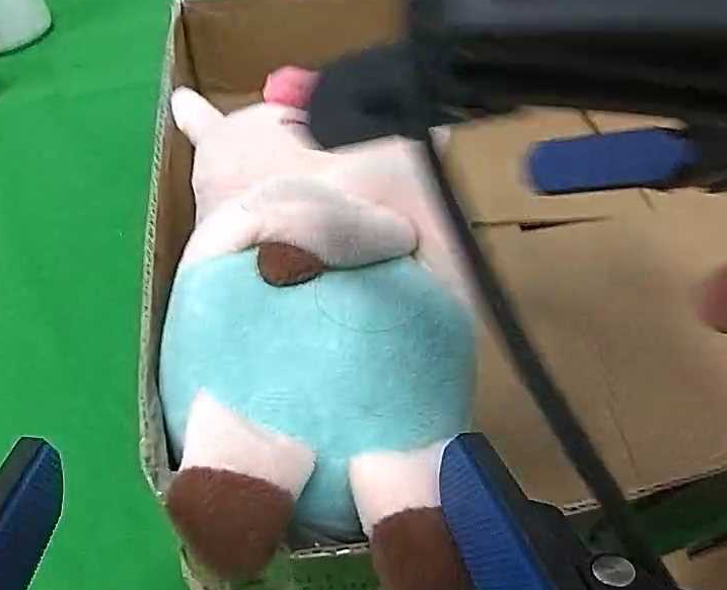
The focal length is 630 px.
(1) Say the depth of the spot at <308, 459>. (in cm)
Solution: Approx. 13.2 cm
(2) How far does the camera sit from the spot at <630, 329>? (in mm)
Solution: Approx. 252 mm
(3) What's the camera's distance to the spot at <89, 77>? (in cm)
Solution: Approx. 43.2 cm
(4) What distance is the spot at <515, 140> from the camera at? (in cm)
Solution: Approx. 34.1 cm
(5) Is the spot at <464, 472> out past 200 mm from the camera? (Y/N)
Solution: N
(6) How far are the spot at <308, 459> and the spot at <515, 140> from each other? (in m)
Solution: Approx. 0.262 m
